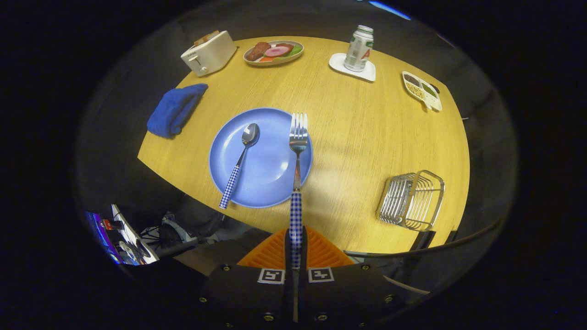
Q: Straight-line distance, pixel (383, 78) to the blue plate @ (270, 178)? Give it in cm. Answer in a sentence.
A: The vector from pixel (383, 78) to the blue plate @ (270, 178) has a length of 45.3 centimetres.
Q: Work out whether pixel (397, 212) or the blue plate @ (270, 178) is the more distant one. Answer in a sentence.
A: Between pixel (397, 212) and the blue plate @ (270, 178), the greater distance from the camera belongs to the blue plate @ (270, 178).
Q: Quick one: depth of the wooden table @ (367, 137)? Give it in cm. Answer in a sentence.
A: The image puts the wooden table @ (367, 137) at a depth of 28.0 centimetres.
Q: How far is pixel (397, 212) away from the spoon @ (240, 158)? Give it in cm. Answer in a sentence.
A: Between pixel (397, 212) and the spoon @ (240, 158), the distance is 29.1 centimetres.
